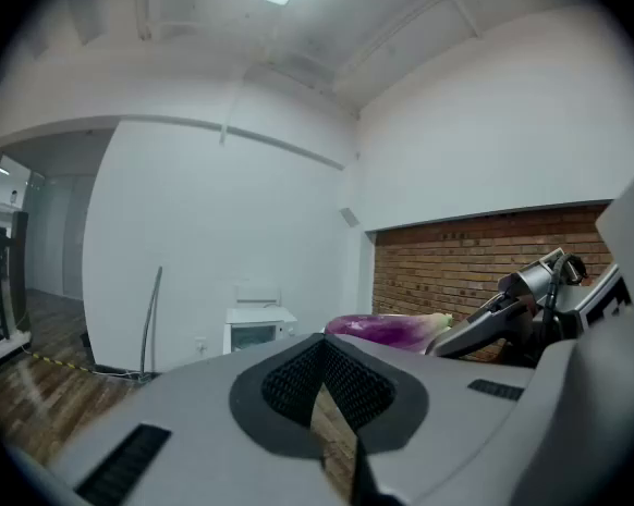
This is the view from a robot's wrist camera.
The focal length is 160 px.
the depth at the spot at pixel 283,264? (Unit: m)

About 1.371 meters.

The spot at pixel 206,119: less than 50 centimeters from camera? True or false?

False

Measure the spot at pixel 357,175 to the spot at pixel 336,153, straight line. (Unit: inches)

That's roughly 13.0 inches.

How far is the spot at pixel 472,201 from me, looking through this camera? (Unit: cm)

Around 79.8 centimeters.

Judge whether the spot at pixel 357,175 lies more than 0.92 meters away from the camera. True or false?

True

